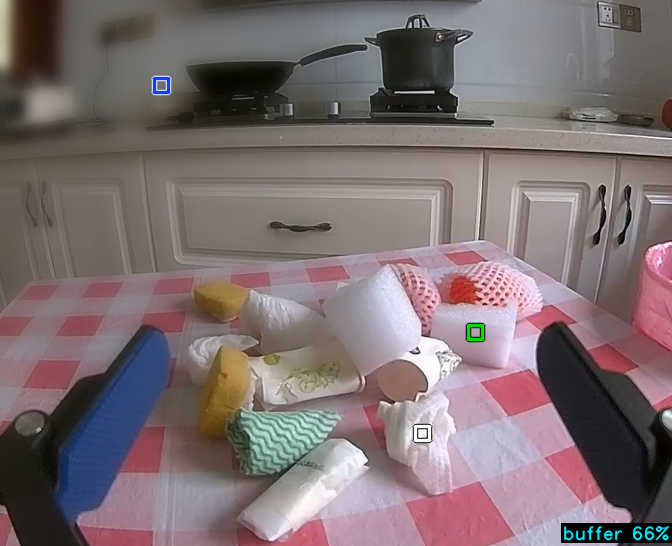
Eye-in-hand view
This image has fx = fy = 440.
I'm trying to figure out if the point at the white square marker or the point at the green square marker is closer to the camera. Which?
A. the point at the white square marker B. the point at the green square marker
A. the point at the white square marker
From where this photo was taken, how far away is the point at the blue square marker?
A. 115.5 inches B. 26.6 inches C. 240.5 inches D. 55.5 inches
D. 55.5 inches
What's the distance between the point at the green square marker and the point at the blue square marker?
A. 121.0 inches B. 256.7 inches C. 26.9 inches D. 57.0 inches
D. 57.0 inches
